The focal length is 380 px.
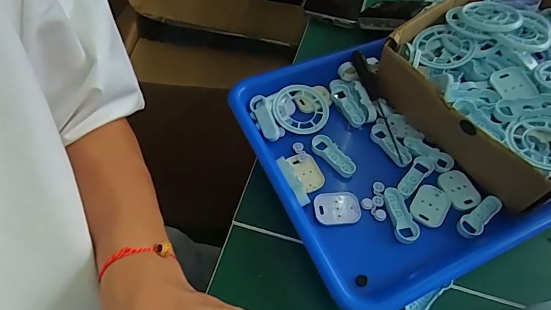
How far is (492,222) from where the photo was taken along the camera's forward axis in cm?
32.9

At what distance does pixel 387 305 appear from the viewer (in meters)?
0.271

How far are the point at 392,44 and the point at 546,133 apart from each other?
149mm

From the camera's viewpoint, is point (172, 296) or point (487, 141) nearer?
point (172, 296)

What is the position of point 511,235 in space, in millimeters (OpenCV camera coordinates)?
(189, 64, 305)

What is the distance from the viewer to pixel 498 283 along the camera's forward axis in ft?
1.087

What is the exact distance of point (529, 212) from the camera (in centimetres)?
32.1

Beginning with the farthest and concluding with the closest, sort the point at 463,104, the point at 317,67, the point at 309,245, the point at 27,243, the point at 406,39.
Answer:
1. the point at 317,67
2. the point at 406,39
3. the point at 463,104
4. the point at 309,245
5. the point at 27,243

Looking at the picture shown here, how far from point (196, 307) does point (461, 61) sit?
0.312 meters

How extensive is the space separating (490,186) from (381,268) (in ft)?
0.418

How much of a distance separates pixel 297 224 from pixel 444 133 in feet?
0.534

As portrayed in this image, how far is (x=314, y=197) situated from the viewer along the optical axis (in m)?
0.340

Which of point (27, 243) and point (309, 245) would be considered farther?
point (309, 245)

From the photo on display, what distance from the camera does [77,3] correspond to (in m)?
0.266

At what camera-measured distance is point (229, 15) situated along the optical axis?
0.831 meters

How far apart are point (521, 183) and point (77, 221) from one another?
325 millimetres

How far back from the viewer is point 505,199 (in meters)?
0.332

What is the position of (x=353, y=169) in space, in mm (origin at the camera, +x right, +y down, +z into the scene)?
(72, 13, 355)

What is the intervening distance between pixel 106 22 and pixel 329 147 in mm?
218

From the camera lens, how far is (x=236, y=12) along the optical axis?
826mm

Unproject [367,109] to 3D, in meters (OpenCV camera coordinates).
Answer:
(0.093, -0.046, 0.385)

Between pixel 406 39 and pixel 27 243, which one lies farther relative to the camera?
pixel 406 39

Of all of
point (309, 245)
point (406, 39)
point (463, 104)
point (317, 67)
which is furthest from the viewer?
point (317, 67)
